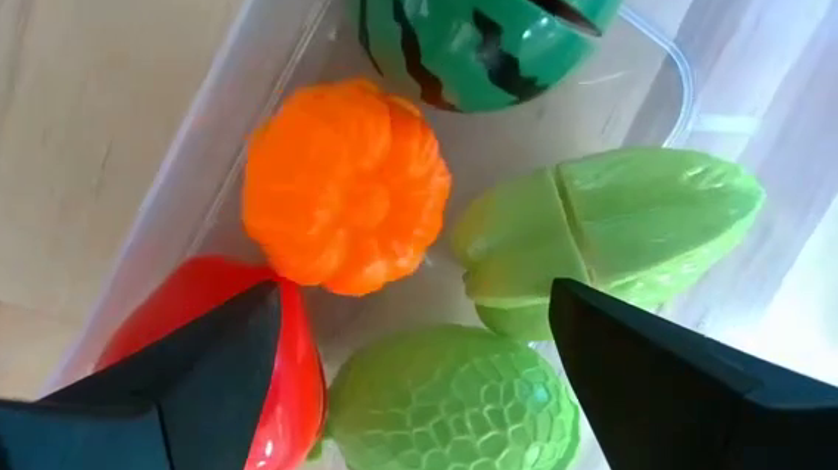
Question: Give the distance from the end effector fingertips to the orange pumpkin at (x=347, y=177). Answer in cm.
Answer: 3.3

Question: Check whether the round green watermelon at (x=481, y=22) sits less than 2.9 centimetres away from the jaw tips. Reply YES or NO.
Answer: NO

